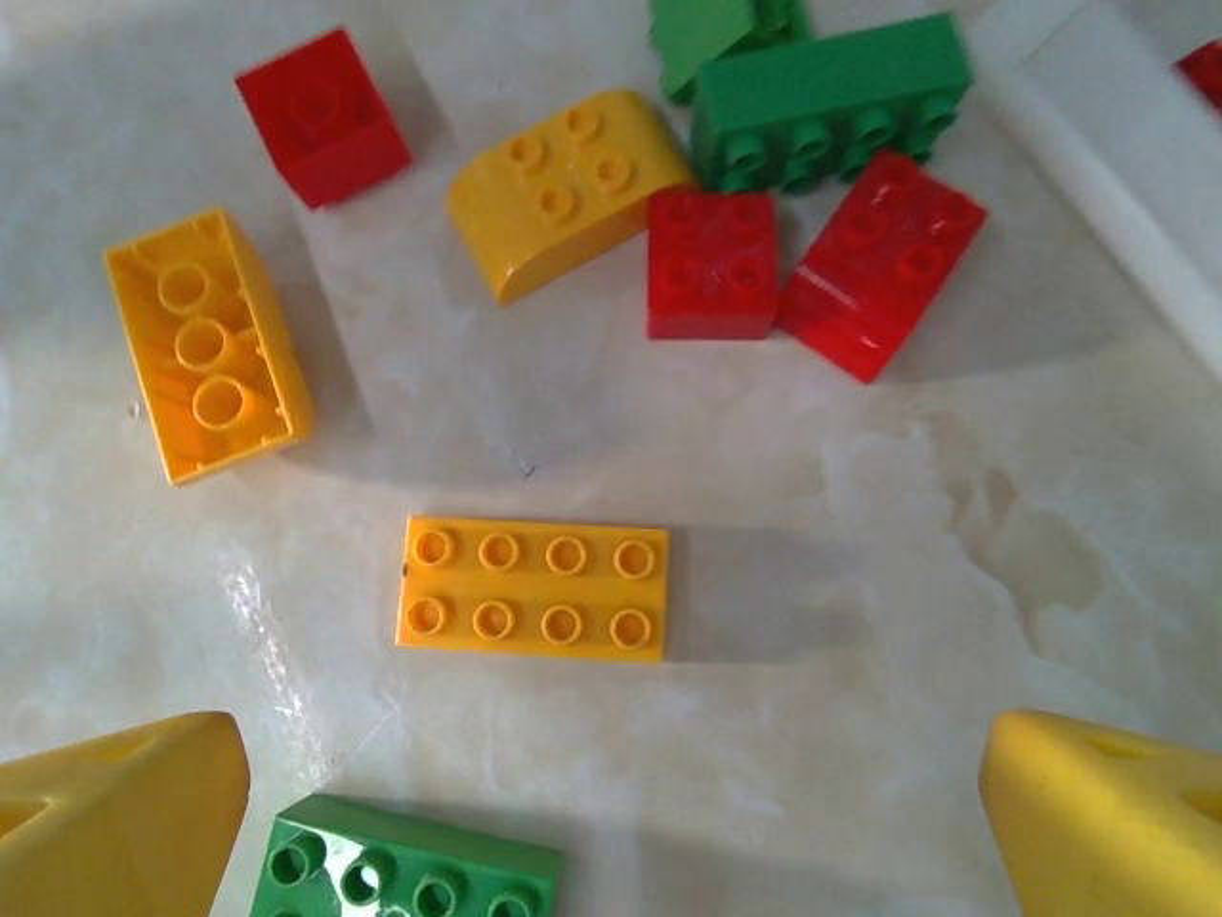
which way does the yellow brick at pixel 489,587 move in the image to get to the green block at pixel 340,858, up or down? Down
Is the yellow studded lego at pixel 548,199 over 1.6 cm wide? Yep
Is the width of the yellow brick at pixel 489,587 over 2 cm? Yep
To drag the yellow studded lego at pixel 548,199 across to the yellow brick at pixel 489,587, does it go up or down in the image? Down
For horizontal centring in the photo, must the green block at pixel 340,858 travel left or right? Right
